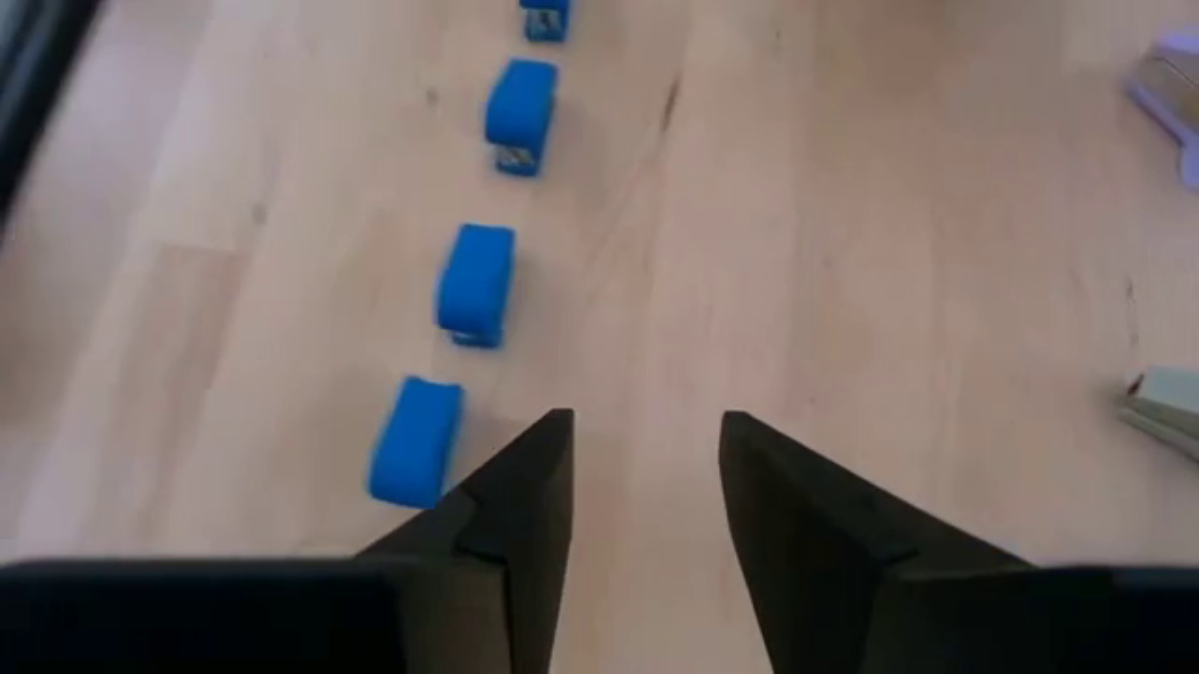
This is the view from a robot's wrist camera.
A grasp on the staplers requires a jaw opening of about 2.1 centimeters.
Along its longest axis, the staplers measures 3.6 centimeters.
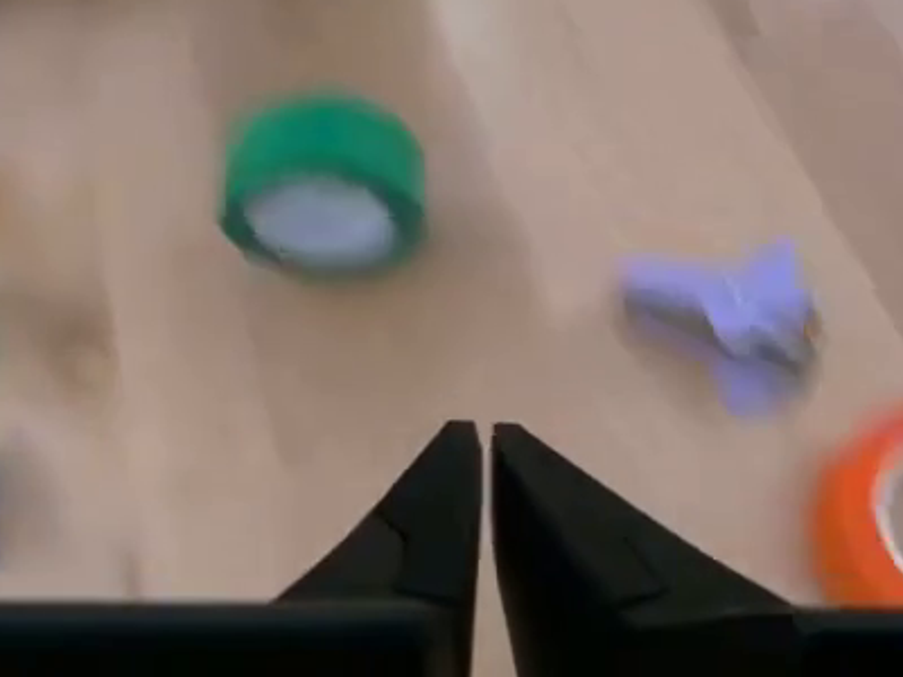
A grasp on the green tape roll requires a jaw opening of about 5.5 centimeters.
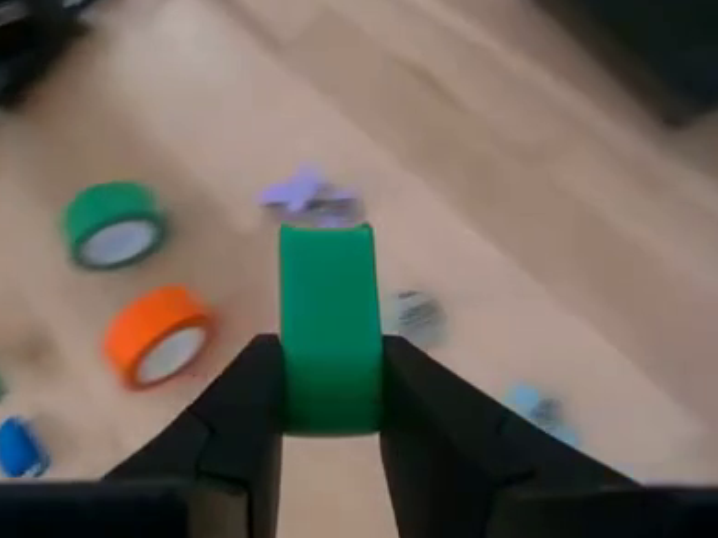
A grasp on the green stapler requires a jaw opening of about 1.7 centimeters.
